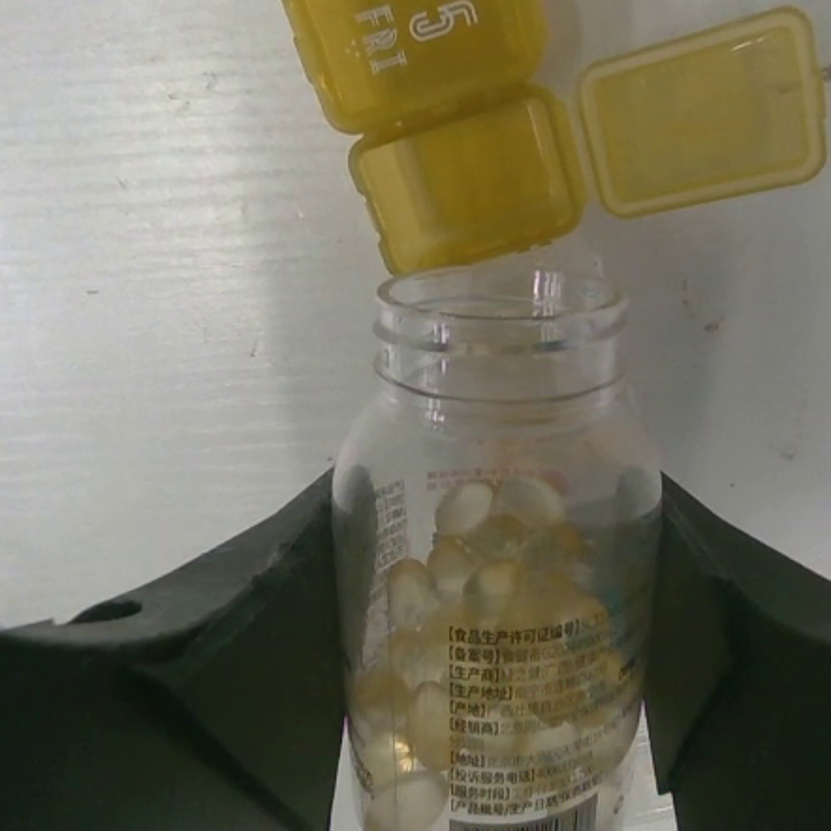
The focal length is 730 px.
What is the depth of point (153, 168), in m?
0.154
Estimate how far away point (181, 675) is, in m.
0.059
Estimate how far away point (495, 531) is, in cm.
9.6
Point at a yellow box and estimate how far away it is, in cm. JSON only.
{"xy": [416, 21], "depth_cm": 12.2}
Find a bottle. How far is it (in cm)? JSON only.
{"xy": [499, 478], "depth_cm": 9.6}
